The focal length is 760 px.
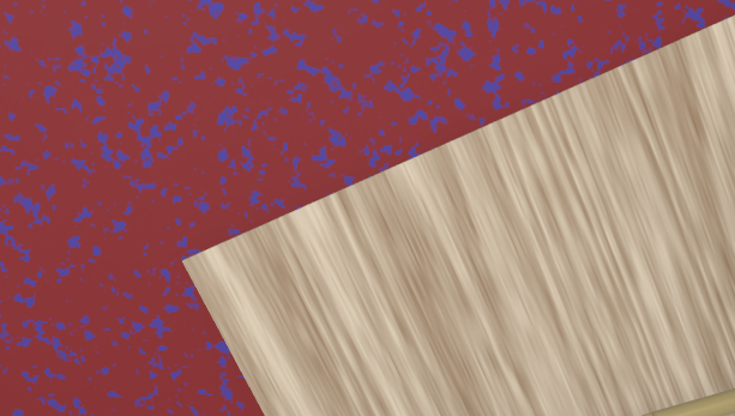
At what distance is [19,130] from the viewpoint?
0.502 feet

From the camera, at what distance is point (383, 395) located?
0.523 ft

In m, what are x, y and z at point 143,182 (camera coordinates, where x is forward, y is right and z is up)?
(0.154, -0.044, 0.005)

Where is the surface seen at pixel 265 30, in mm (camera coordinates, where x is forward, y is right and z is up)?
(147, -19, 34)

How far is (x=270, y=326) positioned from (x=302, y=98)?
1.84 inches

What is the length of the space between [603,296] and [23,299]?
119mm

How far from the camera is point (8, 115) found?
6.01 inches

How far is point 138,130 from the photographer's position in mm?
152

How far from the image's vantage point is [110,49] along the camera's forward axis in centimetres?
14.9

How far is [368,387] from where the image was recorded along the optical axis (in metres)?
0.159

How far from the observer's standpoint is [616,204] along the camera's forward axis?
0.150m

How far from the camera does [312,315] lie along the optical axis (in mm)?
157

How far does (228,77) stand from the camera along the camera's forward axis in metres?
0.149

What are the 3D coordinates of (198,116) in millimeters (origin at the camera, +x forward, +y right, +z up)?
(151, -33, 18)
